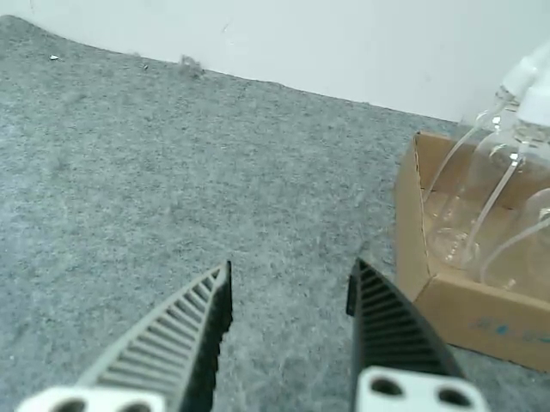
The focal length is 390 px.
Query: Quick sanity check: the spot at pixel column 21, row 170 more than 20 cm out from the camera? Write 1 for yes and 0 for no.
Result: 1
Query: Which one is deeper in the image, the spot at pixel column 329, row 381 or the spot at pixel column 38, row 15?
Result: The spot at pixel column 38, row 15.
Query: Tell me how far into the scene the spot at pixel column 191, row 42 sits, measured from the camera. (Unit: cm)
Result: 43 cm, roughly.
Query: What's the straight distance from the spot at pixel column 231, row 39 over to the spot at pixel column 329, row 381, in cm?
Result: Straight line: 36 cm.
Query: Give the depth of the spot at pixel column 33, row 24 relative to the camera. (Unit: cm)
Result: I'd say 45 cm.
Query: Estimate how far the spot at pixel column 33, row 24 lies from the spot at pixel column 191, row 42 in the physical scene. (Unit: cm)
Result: Around 19 cm.
